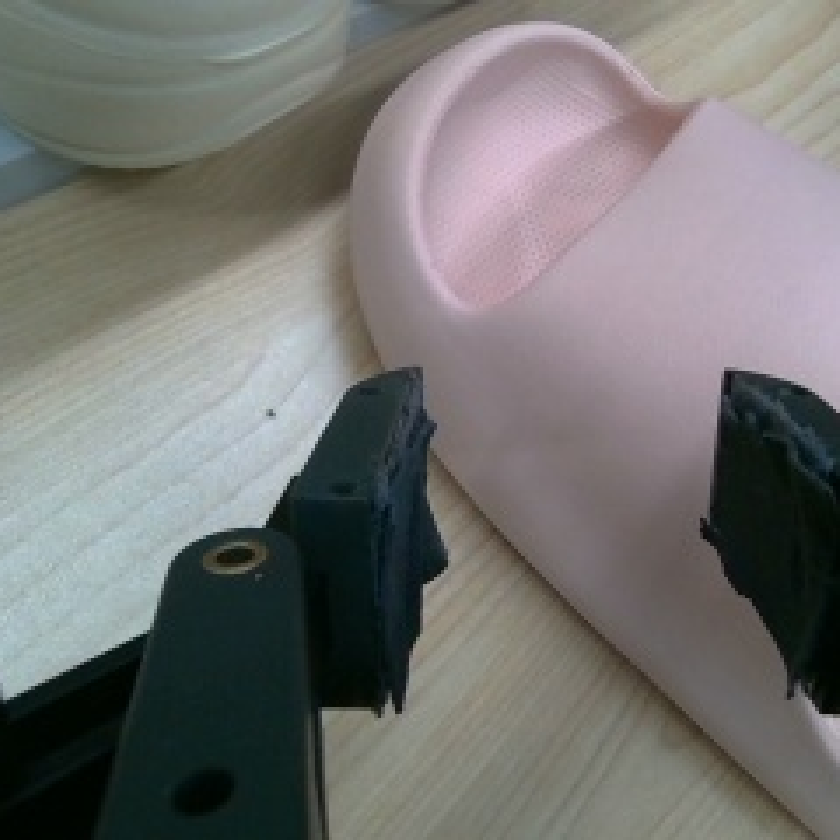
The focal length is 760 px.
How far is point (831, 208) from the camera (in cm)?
14.8
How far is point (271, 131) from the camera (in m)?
0.197
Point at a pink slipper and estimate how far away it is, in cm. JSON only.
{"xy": [614, 250], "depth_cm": 15.0}
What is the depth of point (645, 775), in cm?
16.9
